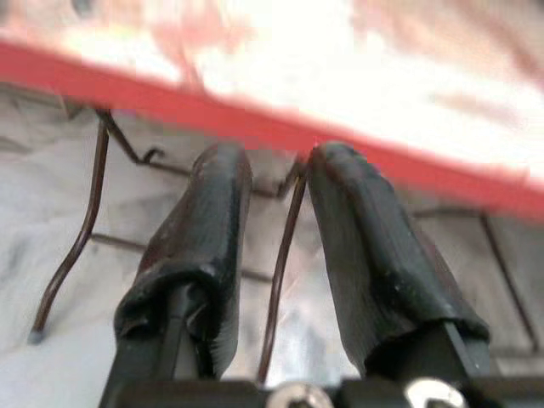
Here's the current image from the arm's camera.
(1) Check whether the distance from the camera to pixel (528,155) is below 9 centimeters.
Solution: No
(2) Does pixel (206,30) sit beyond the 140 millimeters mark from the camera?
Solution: Yes
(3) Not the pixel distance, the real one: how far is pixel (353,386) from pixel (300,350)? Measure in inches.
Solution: Roughly 32.4 inches
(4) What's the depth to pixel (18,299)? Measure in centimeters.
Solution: Roughly 75.5 centimeters
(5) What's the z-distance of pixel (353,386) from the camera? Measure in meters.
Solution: Roughly 0.055 meters
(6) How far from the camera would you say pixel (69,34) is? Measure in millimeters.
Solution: Roughly 147 millimeters
